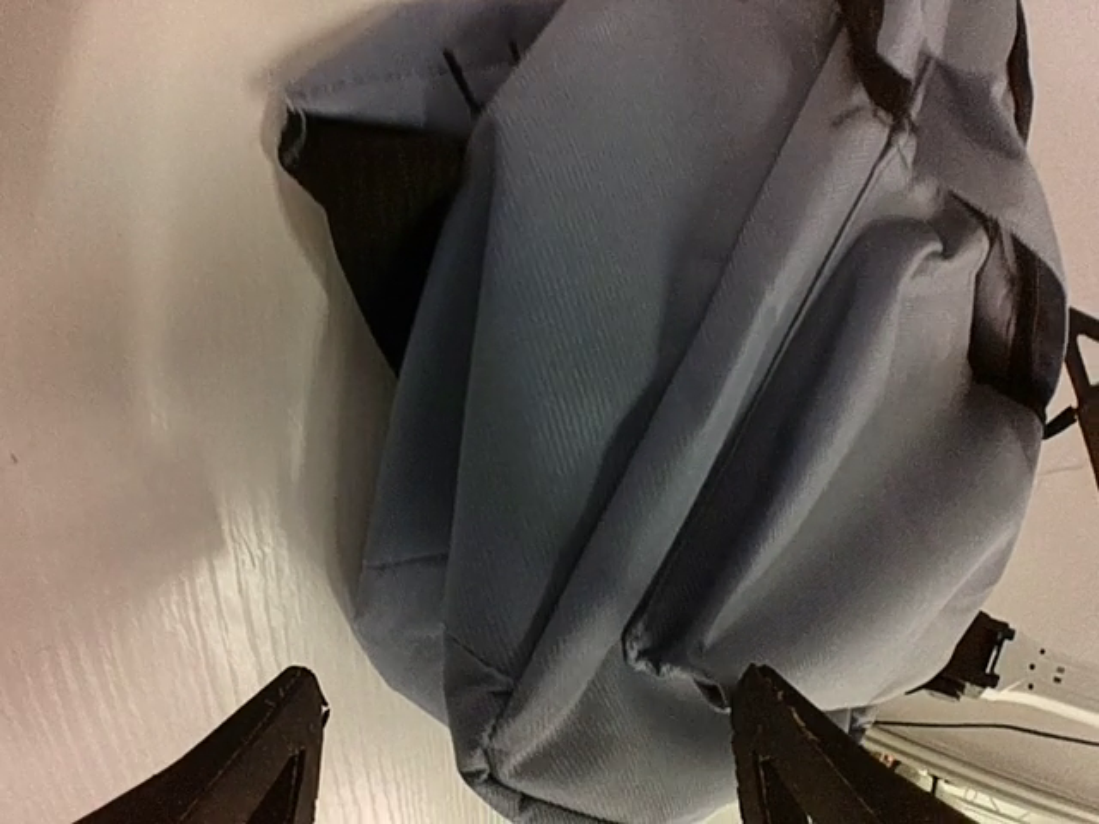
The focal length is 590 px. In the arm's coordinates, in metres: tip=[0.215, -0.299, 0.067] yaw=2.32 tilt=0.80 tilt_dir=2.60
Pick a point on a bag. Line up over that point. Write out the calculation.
Bag: at (704, 266)
Spot straight below the gripper: (471, 652)
Offset right in the image ≈ 0.043 m
Offset up in the image ≈ 0.072 m
Image right, in the arm's axes = (cos(yaw), sin(yaw)) = (cos(2.32), sin(2.32)) = (-0.681, 0.732)
Image up, in the arm's axes = (-sin(yaw), cos(yaw)) = (-0.732, -0.681)
Move = offset right × image right + offset up × image up = 0.043 × (-0.681, 0.732) + 0.072 × (-0.732, -0.681) = (-0.082, -0.018) m
Target = tip + move = (0.215, -0.299) + (-0.082, -0.018) = (0.133, -0.317) m
Length of the move = √((-0.082)² + (-0.018)²) = 0.084 m
Lined up before the move (within 0.02 m)? 0.084 ≥ 0.02, so no
